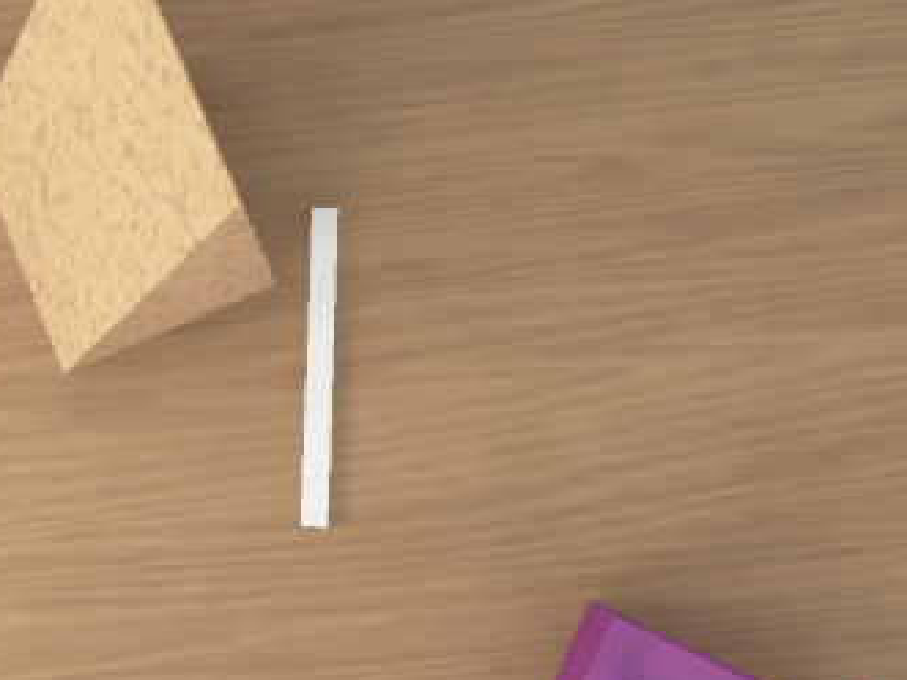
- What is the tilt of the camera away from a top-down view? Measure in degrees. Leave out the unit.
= 6
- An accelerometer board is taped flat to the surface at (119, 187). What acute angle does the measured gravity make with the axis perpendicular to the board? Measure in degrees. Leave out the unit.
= 63
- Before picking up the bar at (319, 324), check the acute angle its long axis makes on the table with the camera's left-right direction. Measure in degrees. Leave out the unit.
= 89
